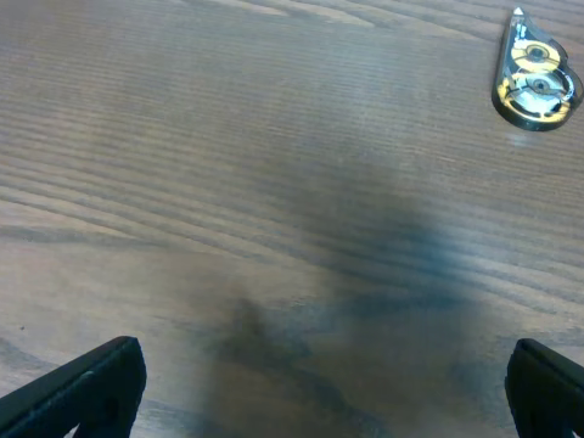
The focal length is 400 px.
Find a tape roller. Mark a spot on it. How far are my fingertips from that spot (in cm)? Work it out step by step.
Where the fingertips would meet: pixel (319, 359), depth ≈ 9.5 cm
Tape roller: pixel (537, 86), depth ≈ 22.5 cm
Forward = object depth − fingertip depth = 22.5 − 9.5 = 13.0 cm
Right of the fingertips ≈ 12.4 cm
Down from the fingertips ≈ -11.0 cm
Straight-line distance = √(forward² + right² + down²) = √(13.0² + 12.4² + (-11.0)²) = 21.1 cm
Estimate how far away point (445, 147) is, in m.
0.221
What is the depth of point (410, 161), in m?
0.216
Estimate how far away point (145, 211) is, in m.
0.203
